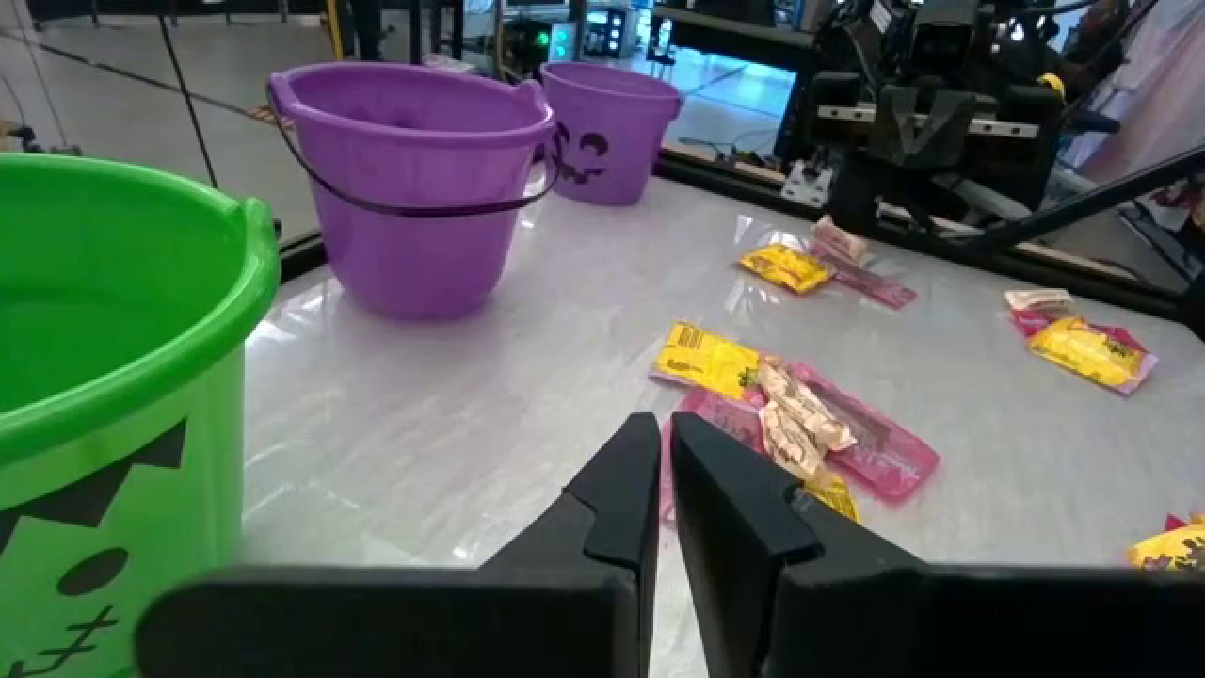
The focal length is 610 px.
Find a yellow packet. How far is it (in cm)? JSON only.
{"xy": [793, 270], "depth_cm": 56.3}
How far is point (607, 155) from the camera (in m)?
0.610
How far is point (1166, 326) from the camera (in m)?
0.609
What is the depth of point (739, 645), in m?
0.071
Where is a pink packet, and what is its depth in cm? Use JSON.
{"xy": [885, 290], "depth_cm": 57.2}
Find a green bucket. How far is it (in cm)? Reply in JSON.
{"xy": [140, 266], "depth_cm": 23.0}
